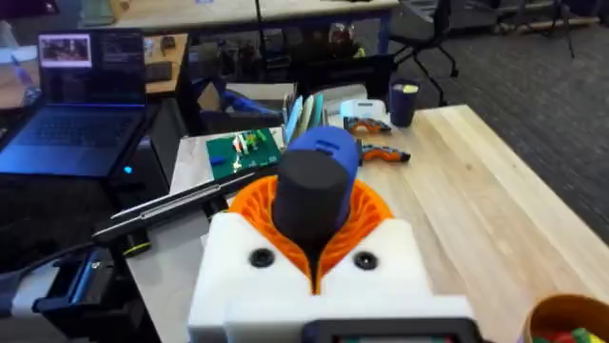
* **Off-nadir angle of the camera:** 49 degrees
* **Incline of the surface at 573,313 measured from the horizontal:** 82 degrees
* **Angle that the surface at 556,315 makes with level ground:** 78 degrees
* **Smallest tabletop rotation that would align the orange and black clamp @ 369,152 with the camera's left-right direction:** 7 degrees
